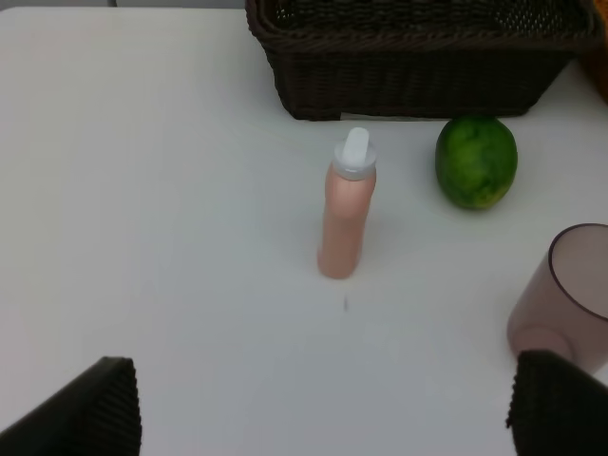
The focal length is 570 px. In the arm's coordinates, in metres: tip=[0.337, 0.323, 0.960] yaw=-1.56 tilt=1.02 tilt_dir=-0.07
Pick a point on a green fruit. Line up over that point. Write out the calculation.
Green fruit: pixel (475, 161)
Spot straight below the gripper: below the picture
Offset right in the picture ≈ 0.152 m
Offset up in the picture ≈ 0.249 m
Picture right, in the arm's axes = (cos(yaw), sin(yaw)) = (cos(-1.56), sin(-1.56)) = (0.011, -1.000)
Picture up, in the arm's axes = (-sin(yaw), cos(yaw)) = (1.000, 0.011)
Move = offset right × picture right + offset up × picture up = 0.152 × (0.011, -1.000) + 0.249 × (1.000, 0.011) = (0.251, -0.149) m
Goal = tip + move = (0.337, 0.323) + (0.251, -0.149) = (0.588, 0.174) m
Distance to move = √(0.251² + (-0.149)²) = 0.292 m
Lined up before moving (within 0.02 m)? 0.292 ≥ 0.02, so no
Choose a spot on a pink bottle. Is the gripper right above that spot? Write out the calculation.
Pink bottle: pixel (344, 209)
Spot straight below the gripper: below the picture
Offset right in the picture ≈ 0.042 m
Offset up in the picture ≈ 0.175 m
Picture right, in the arm's axes = (cos(yaw), sin(yaw)) = (cos(-1.56), sin(-1.56)) = (0.011, -1.000)
Picture up, in the arm's axes = (-sin(yaw), cos(yaw)) = (1.000, 0.011)
Move = offset right × picture right + offset up × picture up = 0.042 × (0.011, -1.000) + 0.175 × (1.000, 0.011) = (0.175, -0.040) m
Goal = tip + move = (0.337, 0.323) + (0.175, -0.040) = (0.512, 0.283) m
Distance to move = √(0.175² + (-0.040)²) = 0.180 m
Lined up (within 0.02 m)? 0.180 ≥ 0.02, so no
